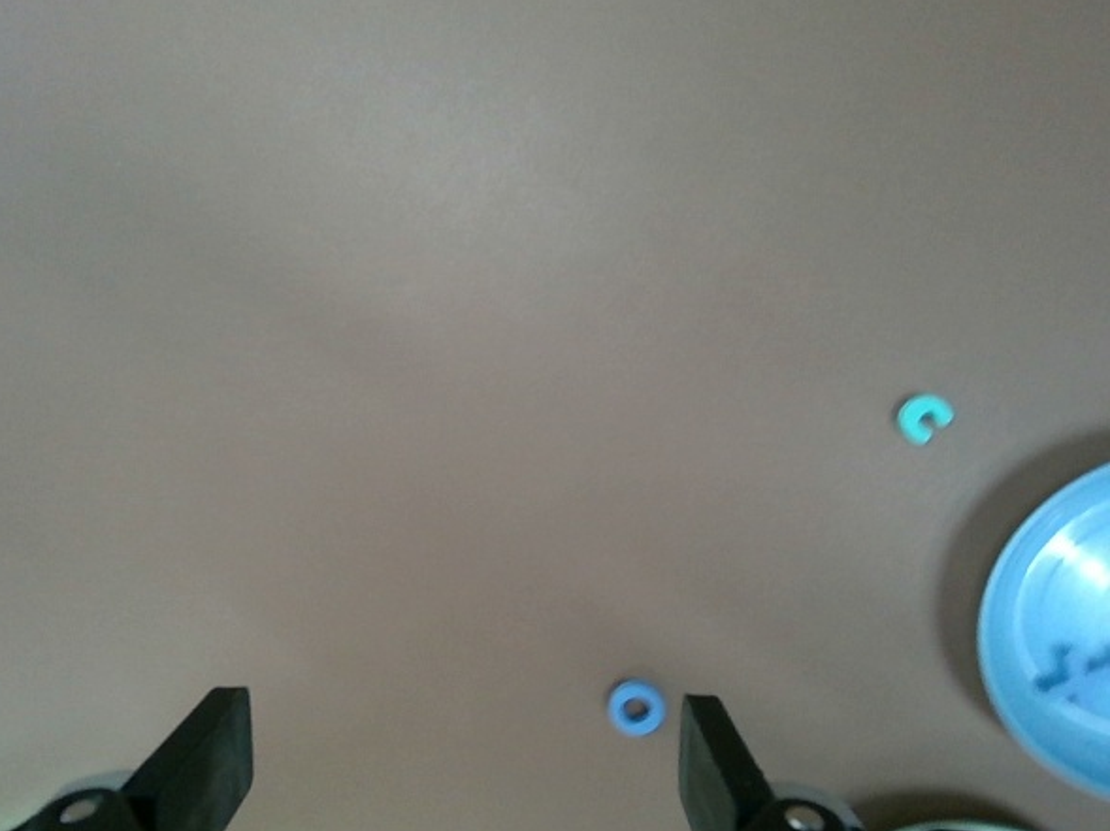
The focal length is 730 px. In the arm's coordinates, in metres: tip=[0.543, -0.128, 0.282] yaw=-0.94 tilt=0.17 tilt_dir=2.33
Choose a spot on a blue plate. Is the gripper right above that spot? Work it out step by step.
Blue plate: pixel (1044, 613)
Spot straight below the gripper: (574, 503)
Gap right in the image ≈ 0.263 m
Gap up in the image ≈ -0.058 m
Image right, in the arm's axes = (cos(yaw), sin(yaw)) = (cos(-0.94), sin(-0.94)) = (0.590, -0.808)
Image up, in the arm's axes = (-sin(yaw), cos(yaw)) = (0.808, 0.590)
Move = gap right × image right + gap up × image up = 0.263 × (0.590, -0.808) + (-0.058) × (0.808, 0.590) = (0.108, -0.247) m
Goal = tip + move = (0.543, -0.128) + (0.108, -0.247) = (0.651, -0.375) m
Distance to move = √(0.108² + (-0.247)²) = 0.270 m
Lined up (within 0.02 m)? 0.270 ≥ 0.02, so no
